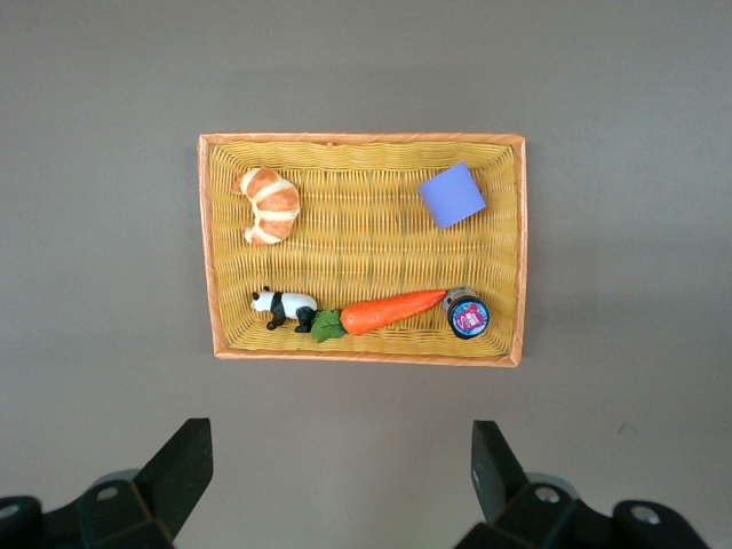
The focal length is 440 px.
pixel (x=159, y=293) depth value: 63 centimetres
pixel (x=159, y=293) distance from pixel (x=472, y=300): 44 centimetres
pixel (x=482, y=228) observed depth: 58 centimetres
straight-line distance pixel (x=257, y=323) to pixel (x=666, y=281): 56 centimetres
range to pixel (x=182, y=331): 64 centimetres
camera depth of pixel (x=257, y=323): 61 centimetres
